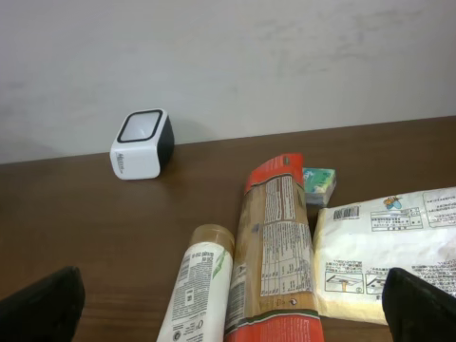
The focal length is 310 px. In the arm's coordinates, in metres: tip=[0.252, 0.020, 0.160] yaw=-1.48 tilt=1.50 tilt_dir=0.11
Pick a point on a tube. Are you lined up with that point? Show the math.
Tube: pixel (201, 292)
Spot straight below the gripper: below the picture
Gap right in the picture ≈ -0.047 m
Gap up in the picture ≈ 0.105 m
Picture right, in the arm's axes = (cos(yaw), sin(yaw)) = (cos(-1.48), sin(-1.48)) = (0.091, -0.996)
Picture up, in the arm's axes = (-sin(yaw), cos(yaw)) = (0.996, 0.091)
Move = gap right × picture right + gap up × picture up = -0.047 × (0.091, -0.996) + 0.105 × (0.996, 0.091) = (0.100, 0.056) m
Goal = tip + move = (0.252, 0.020) + (0.100, 0.056) = (0.352, 0.076) m
Length of the move = √(0.100² + 0.056²) = 0.115 m
Lined up (within 0.02 m)? 0.115 ≥ 0.02, so no
